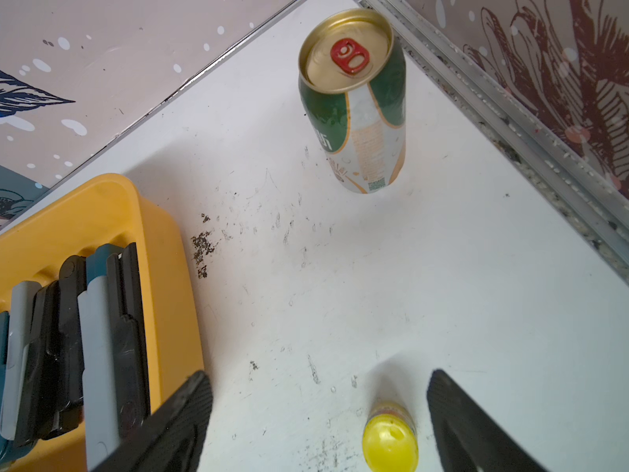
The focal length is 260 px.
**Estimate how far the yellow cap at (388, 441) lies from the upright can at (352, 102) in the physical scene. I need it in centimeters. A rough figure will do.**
About 19 cm.

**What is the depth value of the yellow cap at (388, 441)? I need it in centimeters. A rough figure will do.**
About 16 cm.

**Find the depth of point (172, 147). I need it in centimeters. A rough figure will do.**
About 34 cm.

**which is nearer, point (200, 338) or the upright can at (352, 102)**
The upright can at (352, 102).

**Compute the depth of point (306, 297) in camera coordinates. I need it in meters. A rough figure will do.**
About 0.23 m.

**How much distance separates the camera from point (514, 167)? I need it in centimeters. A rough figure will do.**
About 21 cm.

